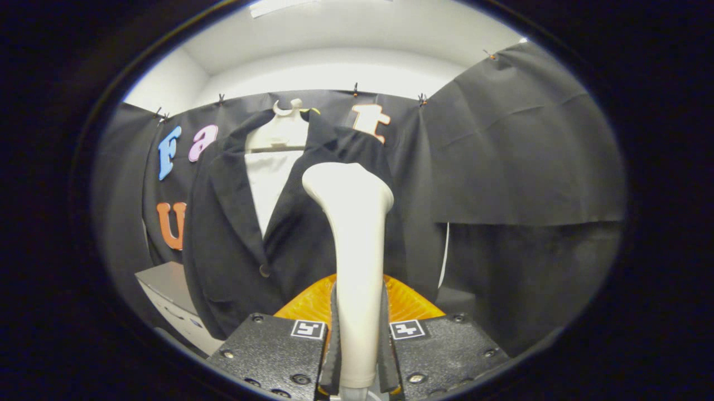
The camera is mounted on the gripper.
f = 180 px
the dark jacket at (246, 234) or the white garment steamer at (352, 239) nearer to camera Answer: the white garment steamer
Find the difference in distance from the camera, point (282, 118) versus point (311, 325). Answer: 24.9 cm
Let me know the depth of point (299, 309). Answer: 8.3 cm
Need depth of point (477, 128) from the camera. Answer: 50.0 cm
